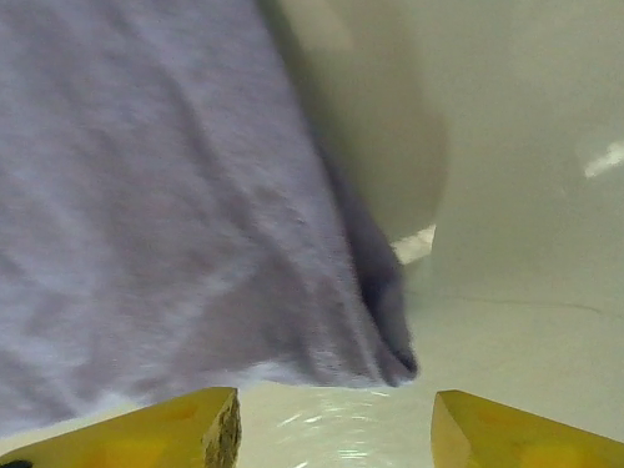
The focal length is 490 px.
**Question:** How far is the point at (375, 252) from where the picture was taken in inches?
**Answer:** 4.1 inches

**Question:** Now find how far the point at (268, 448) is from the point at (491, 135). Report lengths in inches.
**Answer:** 4.4 inches

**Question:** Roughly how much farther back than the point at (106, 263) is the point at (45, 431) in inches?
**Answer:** 1.6 inches

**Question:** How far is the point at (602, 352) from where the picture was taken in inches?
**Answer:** 4.3 inches

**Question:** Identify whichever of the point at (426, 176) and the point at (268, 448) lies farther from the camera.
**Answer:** the point at (268, 448)

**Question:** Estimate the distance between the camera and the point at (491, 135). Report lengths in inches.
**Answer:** 3.5 inches

